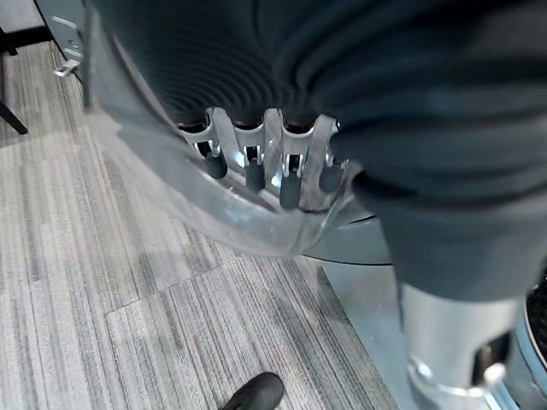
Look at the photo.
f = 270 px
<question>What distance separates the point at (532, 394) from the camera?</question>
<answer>27.8cm</answer>
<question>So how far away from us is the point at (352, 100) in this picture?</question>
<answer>6.1cm</answer>
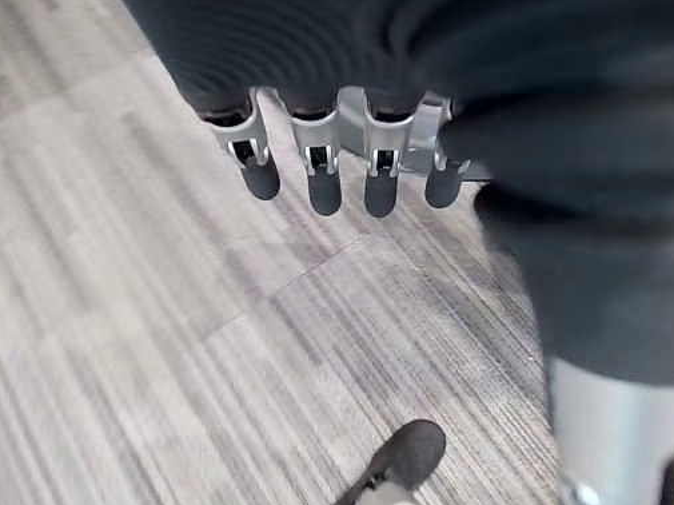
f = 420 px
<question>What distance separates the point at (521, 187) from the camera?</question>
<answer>6.4cm</answer>
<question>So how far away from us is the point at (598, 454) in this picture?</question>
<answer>8.5cm</answer>
